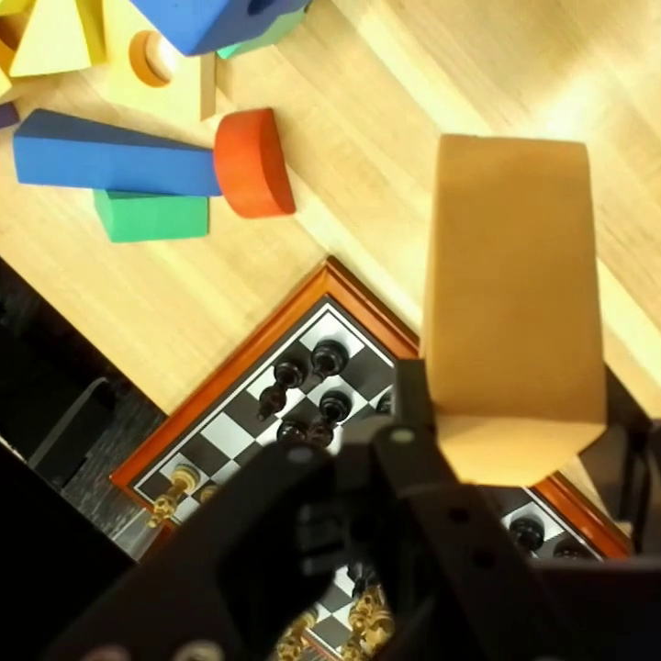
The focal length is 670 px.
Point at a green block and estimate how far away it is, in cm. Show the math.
Pixel: (155, 217)
Endpoints: (99, 216), (209, 222)
Apparent size = √((209 − 99)² + (222 − 216)²) = 110 px
Physical size ≈ 8.1 cm
Distance = focal length × physical size ÷ apparent size = 670 × 8.1 ÷ 110 = 49.3 cm
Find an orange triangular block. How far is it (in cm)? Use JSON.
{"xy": [513, 276], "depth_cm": 15.7}
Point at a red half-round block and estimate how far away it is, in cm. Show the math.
Pixel: (252, 163)
Endpoints: (238, 112), (261, 217)
Apparent size = √((261 − 238)² + (217 − 112)²) = 107 px
Physical size ≈ 7.6 cm
Distance = focal length × physical size ÷ apparent size = 670 × 7.6 ÷ 107 = 47.6 cm
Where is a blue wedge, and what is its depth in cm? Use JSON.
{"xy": [114, 160], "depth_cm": 49.3}
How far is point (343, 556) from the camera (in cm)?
11.8
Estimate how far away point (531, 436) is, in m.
0.151
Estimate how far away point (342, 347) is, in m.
0.548
